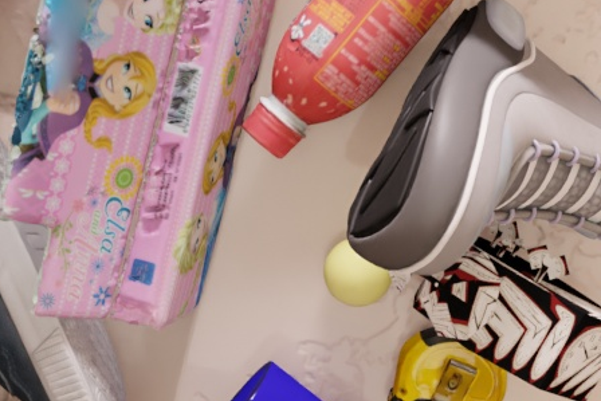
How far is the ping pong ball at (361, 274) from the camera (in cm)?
70.8
